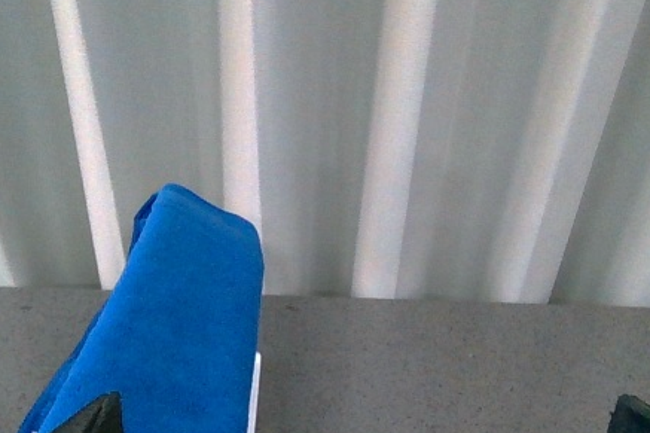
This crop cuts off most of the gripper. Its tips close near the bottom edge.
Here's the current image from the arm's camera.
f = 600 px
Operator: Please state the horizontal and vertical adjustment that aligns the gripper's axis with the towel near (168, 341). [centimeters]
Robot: 8.9 to the left, 13.1 down
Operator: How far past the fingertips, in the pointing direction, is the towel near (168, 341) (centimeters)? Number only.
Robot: 21.4
